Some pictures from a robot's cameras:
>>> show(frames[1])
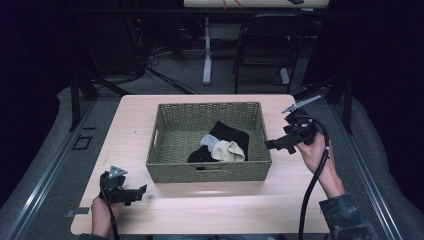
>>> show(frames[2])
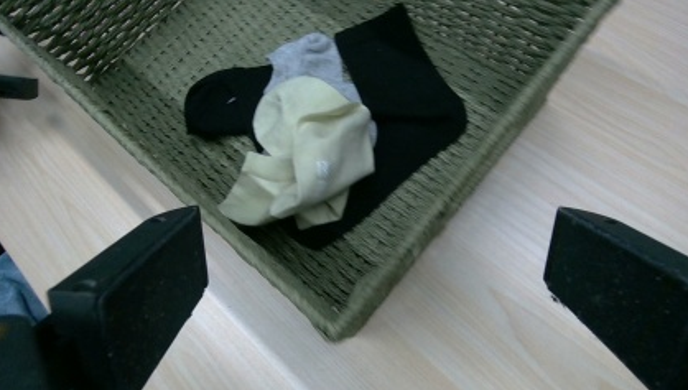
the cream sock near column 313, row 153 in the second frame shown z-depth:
25.8 cm
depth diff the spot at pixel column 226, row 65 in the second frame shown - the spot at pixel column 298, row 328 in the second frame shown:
9.0 cm
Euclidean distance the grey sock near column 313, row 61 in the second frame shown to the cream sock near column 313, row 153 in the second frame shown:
11.6 cm
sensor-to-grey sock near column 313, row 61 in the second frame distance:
32.8 cm
